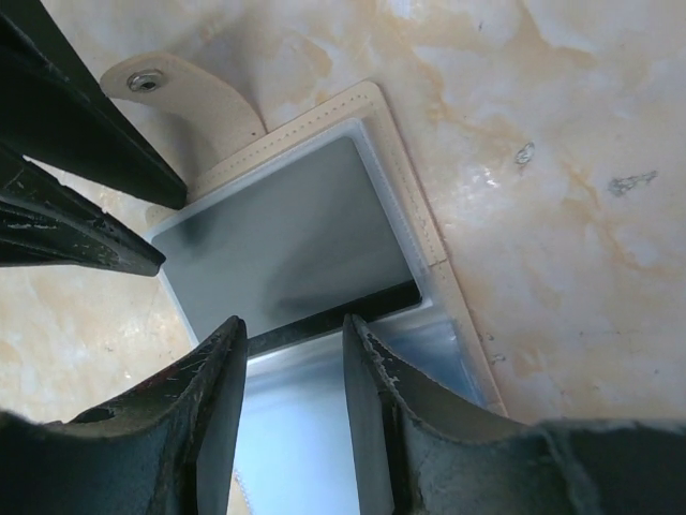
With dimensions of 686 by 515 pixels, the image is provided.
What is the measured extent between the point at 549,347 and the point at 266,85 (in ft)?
0.390

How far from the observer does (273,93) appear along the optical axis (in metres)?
0.154

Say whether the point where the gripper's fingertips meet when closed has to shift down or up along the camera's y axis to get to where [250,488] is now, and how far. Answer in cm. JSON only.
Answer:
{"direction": "down", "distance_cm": 6.9}

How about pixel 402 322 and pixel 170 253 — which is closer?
pixel 402 322

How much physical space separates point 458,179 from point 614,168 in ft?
0.125

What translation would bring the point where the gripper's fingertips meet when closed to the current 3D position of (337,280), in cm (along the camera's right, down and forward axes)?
(1.3, -1.4, 0.5)

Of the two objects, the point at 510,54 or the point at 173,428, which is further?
the point at 510,54

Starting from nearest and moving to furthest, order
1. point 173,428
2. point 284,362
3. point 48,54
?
point 173,428, point 48,54, point 284,362

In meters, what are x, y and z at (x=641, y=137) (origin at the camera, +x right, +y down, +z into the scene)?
(0.073, -0.029, 0.119)

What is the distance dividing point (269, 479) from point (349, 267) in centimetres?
8.9

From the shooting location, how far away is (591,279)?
4.99 inches

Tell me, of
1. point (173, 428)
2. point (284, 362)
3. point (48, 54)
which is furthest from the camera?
point (284, 362)

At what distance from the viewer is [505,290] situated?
13.5 centimetres

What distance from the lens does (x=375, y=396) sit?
86 mm

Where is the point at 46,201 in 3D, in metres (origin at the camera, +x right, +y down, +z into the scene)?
(-0.077, -0.015, 0.114)

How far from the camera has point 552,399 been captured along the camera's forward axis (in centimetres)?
13.4

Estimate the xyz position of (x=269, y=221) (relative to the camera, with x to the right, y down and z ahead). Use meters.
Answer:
(-0.026, -0.012, 0.159)

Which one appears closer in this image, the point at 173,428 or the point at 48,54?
the point at 173,428

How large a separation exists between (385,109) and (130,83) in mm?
74

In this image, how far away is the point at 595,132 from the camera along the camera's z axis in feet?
0.400

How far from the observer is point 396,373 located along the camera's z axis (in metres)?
0.096

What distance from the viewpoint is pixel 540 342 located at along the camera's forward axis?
134mm

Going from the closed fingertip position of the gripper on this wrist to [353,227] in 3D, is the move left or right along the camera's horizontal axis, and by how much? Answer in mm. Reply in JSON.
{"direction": "right", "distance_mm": 19}

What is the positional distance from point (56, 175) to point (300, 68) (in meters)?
0.126

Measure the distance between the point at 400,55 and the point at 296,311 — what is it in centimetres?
8.8

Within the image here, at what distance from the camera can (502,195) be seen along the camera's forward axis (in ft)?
0.433

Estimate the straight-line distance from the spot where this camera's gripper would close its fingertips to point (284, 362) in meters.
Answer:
0.024
